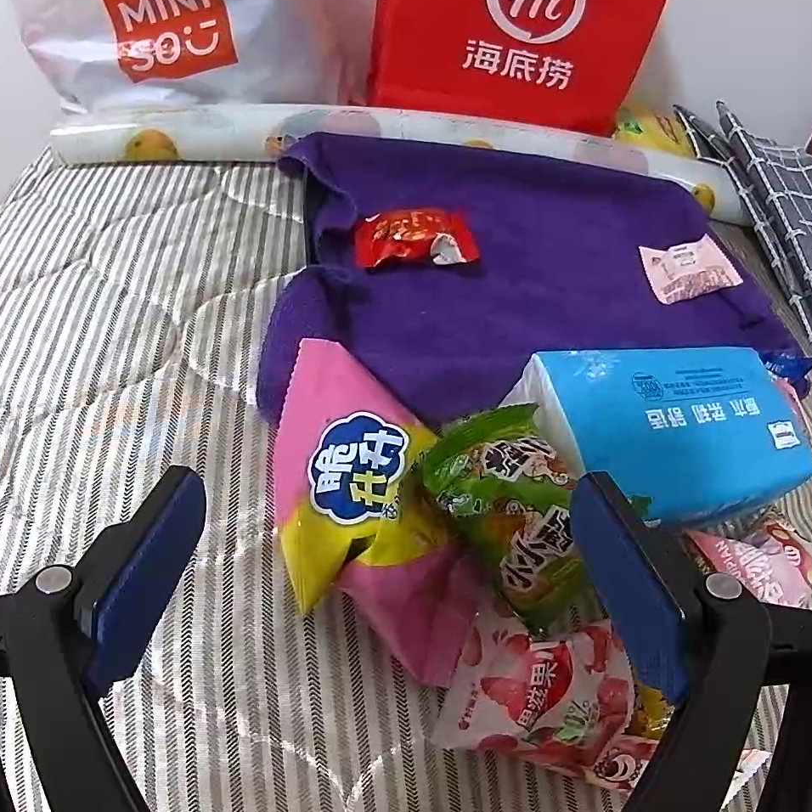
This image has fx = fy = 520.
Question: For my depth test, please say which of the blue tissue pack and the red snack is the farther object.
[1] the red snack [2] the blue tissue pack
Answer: [1] the red snack

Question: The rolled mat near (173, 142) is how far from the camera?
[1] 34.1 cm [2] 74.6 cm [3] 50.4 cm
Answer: [1] 34.1 cm

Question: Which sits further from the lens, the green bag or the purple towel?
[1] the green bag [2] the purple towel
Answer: [2] the purple towel

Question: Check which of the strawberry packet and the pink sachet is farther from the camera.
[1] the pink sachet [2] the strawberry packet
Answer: [1] the pink sachet

